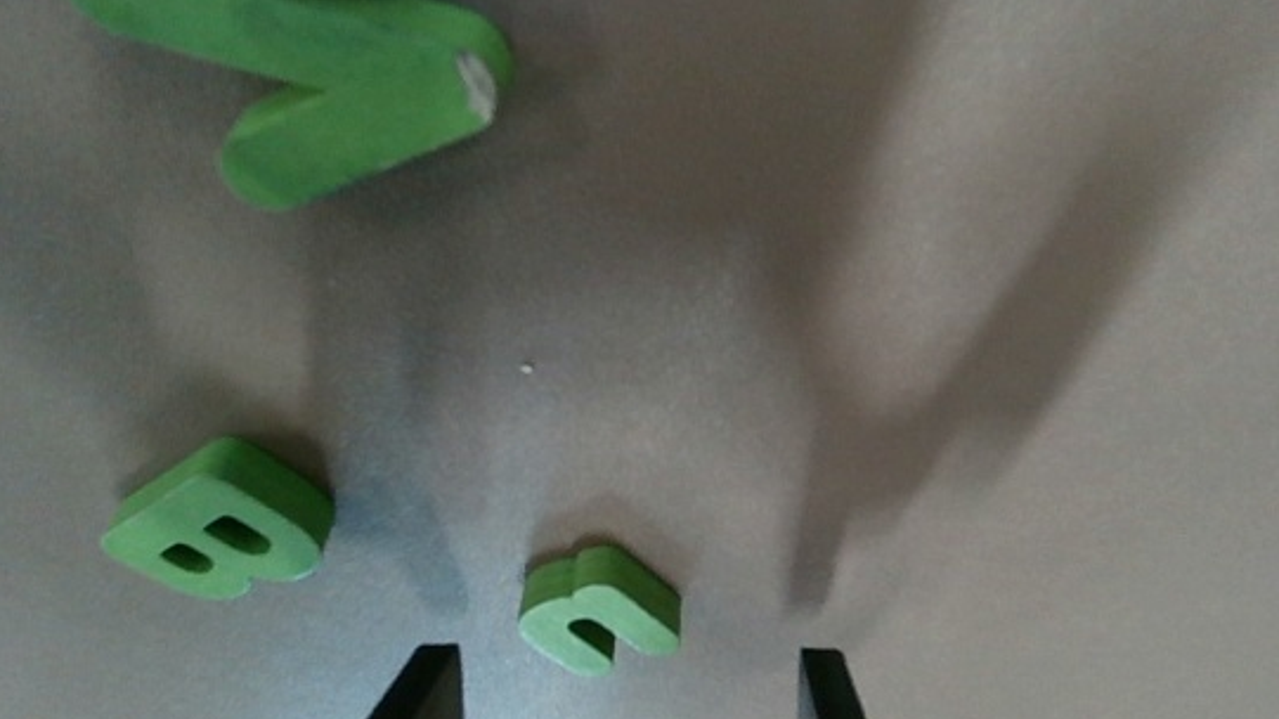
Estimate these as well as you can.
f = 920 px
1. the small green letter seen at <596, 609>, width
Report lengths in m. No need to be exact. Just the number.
0.03
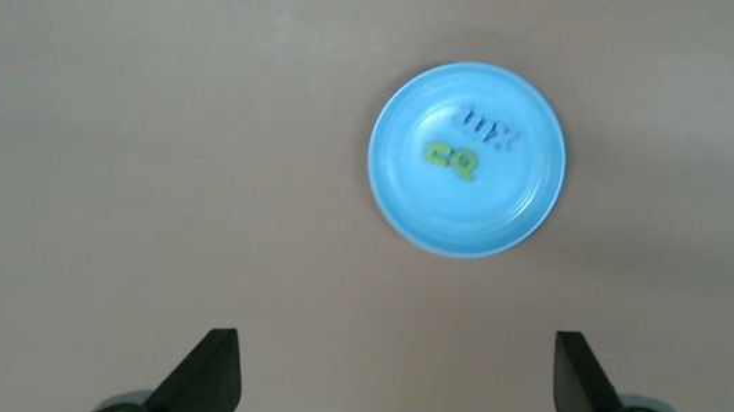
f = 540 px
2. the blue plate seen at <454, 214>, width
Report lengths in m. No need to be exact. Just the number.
0.20
